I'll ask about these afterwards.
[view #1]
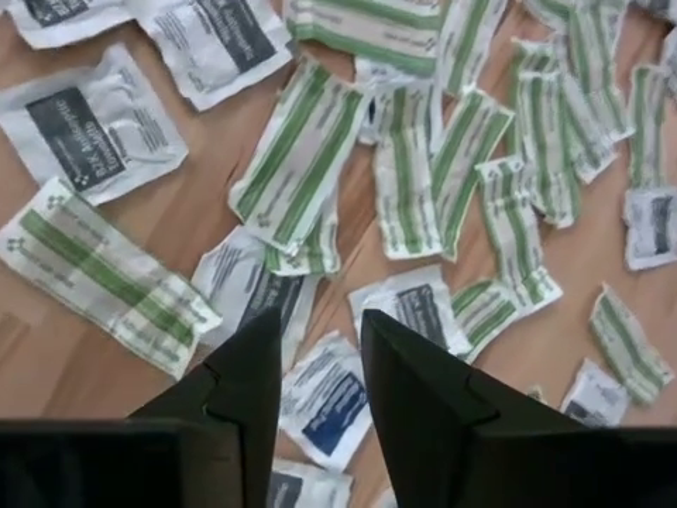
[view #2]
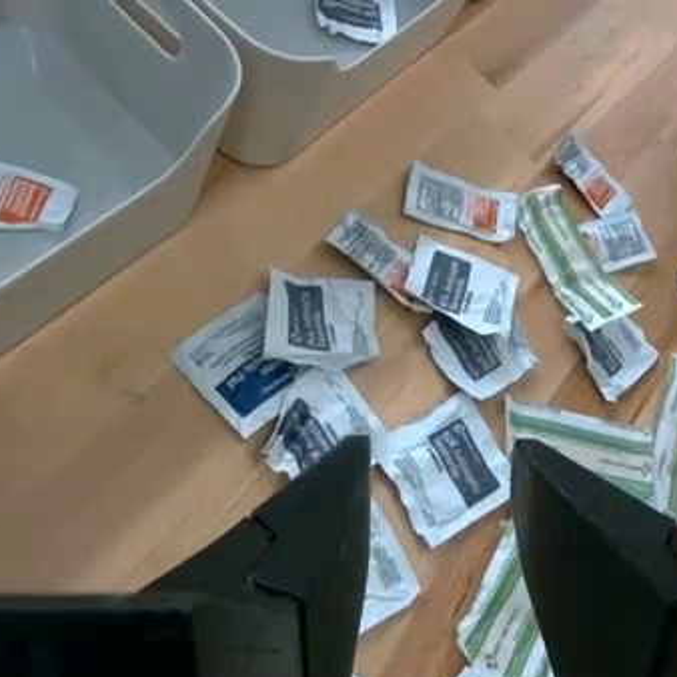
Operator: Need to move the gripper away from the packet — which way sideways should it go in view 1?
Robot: right
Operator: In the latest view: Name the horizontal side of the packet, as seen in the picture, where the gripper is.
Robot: left
